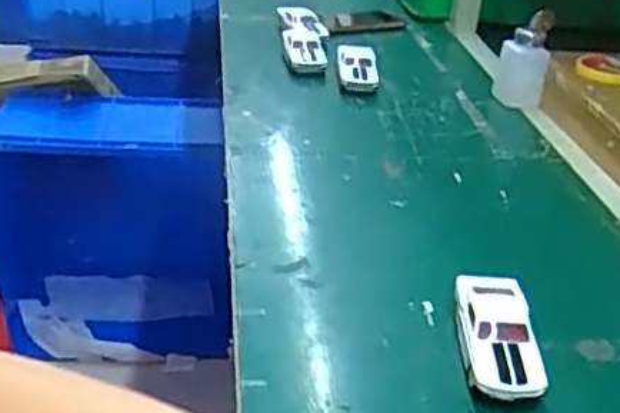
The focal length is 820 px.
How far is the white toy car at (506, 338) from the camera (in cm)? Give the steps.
Endpoints: (480, 275), (512, 401)
Real size ≈ 9.9 cm
Apparent size = √((512 - 480)² + (401 - 275)²) = 130 px
Distance = focal length × real size / apparent size = 820 × 9.9 / 130 = 62.4 cm
